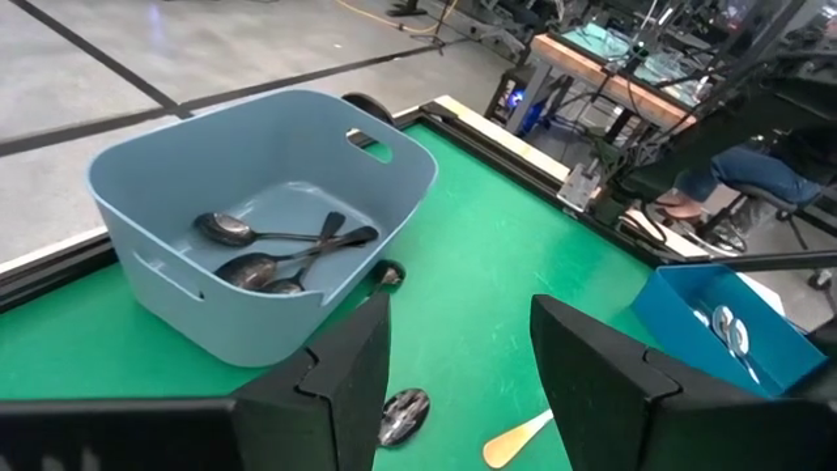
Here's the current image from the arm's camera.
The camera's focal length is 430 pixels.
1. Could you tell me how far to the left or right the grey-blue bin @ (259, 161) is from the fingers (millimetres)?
185 mm to the left
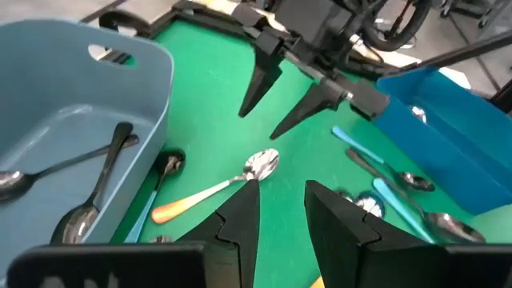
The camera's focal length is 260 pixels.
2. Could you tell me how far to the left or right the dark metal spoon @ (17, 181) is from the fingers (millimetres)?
254 mm to the left
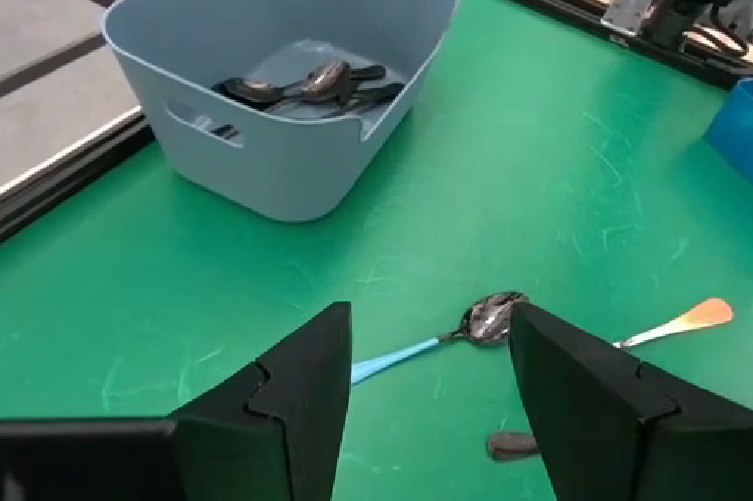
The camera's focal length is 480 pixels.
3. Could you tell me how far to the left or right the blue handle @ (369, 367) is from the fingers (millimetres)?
23 mm to the left
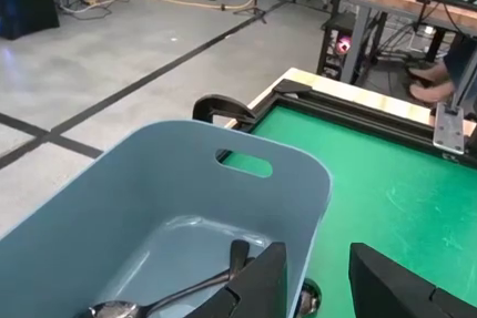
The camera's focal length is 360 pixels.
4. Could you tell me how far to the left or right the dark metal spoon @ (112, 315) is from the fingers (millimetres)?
150 mm to the left
